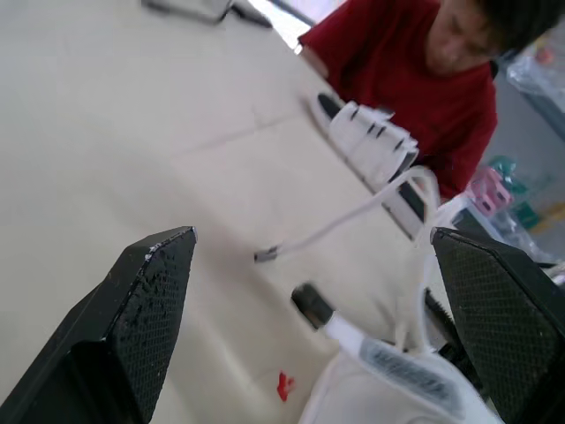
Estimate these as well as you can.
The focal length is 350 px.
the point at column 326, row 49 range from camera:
82.6 cm
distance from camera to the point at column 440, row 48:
73.7 cm
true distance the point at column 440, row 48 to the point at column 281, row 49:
37.6 cm
